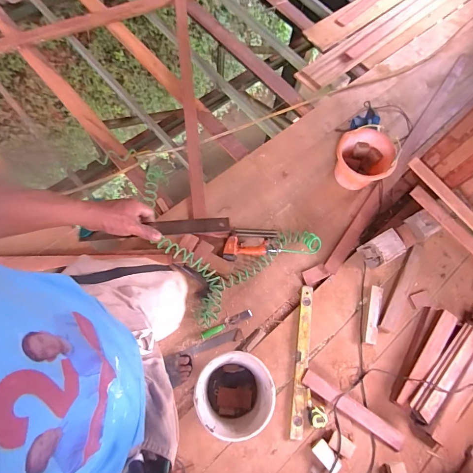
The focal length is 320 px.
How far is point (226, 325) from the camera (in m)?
1.397
